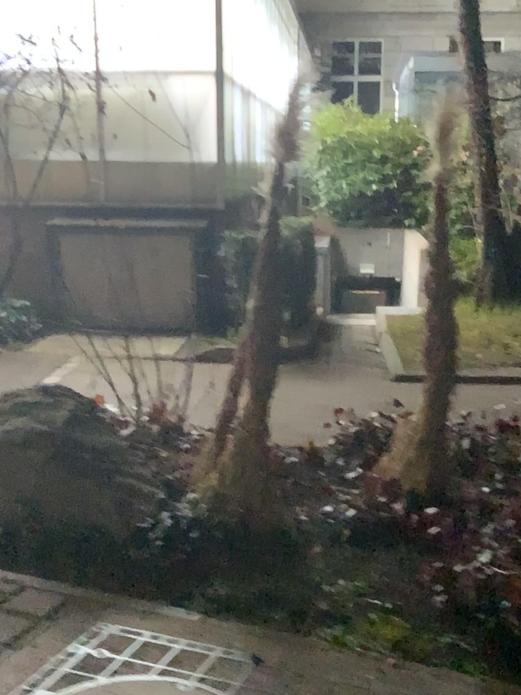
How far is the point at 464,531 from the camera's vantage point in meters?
3.48

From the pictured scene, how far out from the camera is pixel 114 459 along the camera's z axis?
12.6 ft

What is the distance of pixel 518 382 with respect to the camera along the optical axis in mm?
4825

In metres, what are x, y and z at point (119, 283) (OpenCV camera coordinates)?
(-0.68, -0.30, 4.65)

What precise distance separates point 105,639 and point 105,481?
842 mm

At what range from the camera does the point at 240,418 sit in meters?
3.69

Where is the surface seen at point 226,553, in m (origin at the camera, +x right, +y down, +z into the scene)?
(-0.13, 0.79, 3.65)

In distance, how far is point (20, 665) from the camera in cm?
284

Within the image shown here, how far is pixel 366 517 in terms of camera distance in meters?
3.97

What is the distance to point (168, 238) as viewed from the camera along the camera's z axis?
4.73 m

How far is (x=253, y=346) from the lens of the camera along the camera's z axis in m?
3.63

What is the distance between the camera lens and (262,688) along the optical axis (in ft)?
9.12

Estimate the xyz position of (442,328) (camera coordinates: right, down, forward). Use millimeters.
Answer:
(774, -79, 4058)
